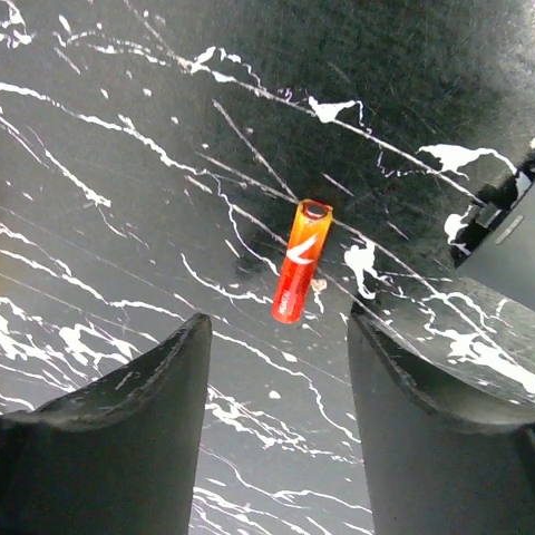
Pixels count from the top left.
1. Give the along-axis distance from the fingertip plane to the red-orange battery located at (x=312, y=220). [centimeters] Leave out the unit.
1.0
